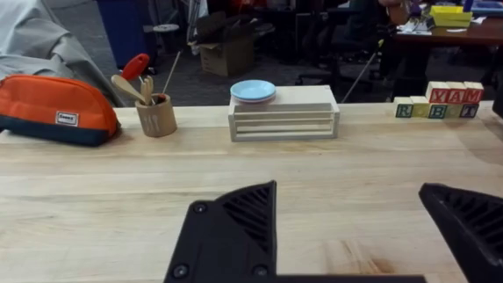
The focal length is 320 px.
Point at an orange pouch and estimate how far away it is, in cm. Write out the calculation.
Location: (55, 109)
Opposite edges: (54, 139), (63, 78)
Apparent size = sqrt((63 - 54)**2 + (139 - 78)**2) = 62 px
Physical size ~ 10.6 cm
Depth = focal length * physical size / apparent size = 320 * 10.6 / 62 = 54.7 cm
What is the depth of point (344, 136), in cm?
56.3
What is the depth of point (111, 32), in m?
3.136
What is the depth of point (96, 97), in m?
0.530
